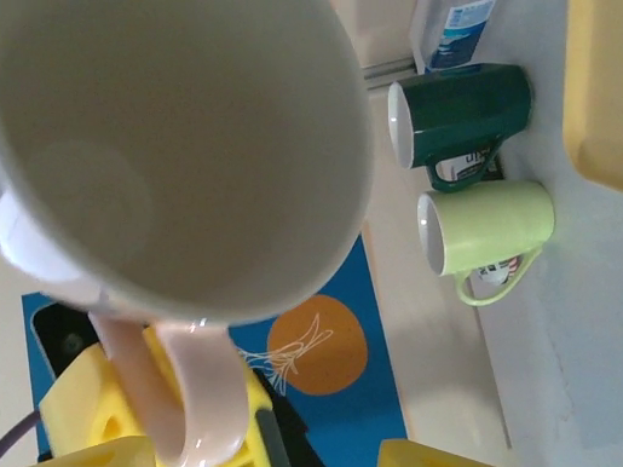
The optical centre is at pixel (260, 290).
Report the vector from the camera to the dark green cup as three numbers in mm, with axes x right, y down, z forward.
(175, -156, 413)
Suppose the fingertips of the gripper sit at the origin. Along the camera axes, x right, y down, z forward, where is the mug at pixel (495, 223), in mm?
(208, -93, 326)
From the gripper's fingertips, what is the position of the handle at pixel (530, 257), in mm? Axes: x right, y down, z forward.
(251, -65, 346)
